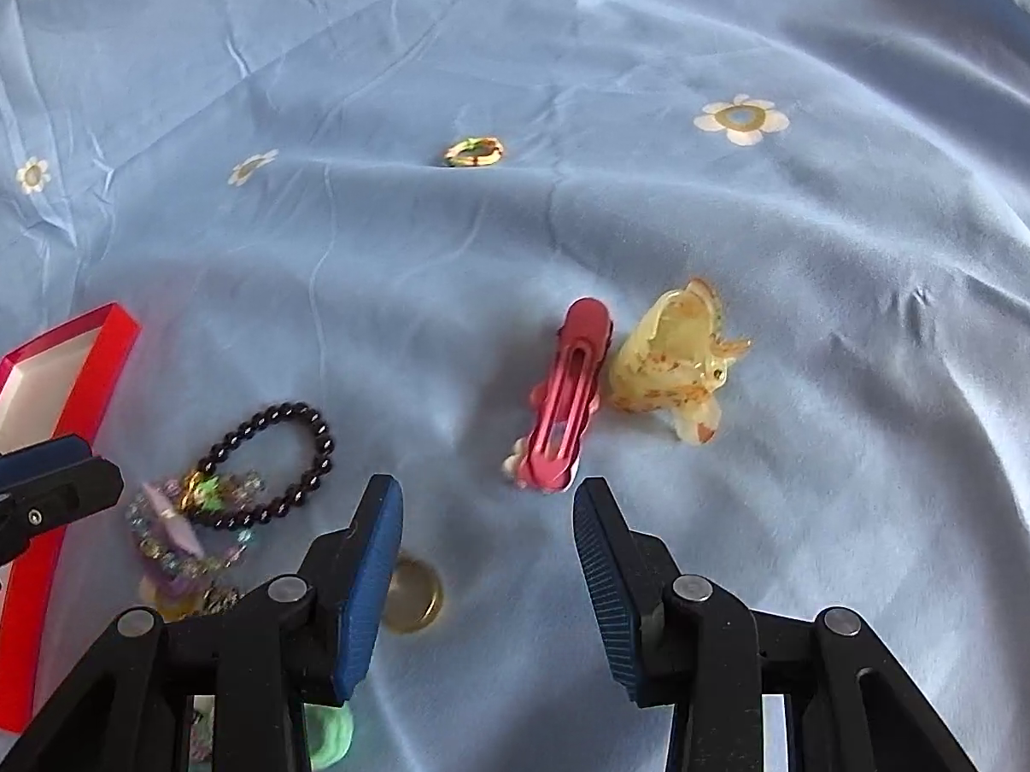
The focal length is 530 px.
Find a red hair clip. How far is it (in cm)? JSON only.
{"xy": [545, 459], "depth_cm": 14.4}
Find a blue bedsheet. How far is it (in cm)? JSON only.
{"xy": [207, 136], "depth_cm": 40.1}
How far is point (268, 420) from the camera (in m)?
0.203
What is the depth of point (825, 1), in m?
0.250
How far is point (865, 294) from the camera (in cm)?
12.9
